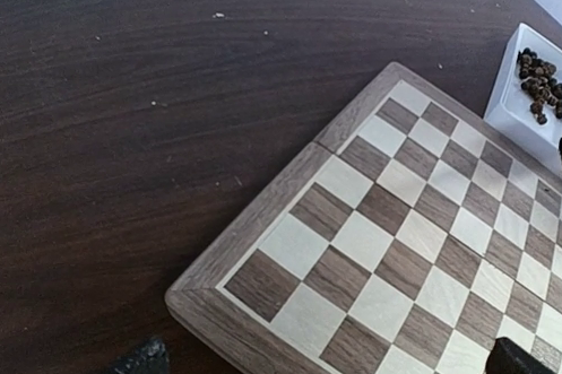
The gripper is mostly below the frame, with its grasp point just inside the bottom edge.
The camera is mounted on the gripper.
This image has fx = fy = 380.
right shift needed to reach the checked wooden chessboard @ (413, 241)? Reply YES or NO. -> YES
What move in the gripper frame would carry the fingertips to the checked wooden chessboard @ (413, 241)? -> right 0.054 m, then down 0.053 m, then forward 0.132 m
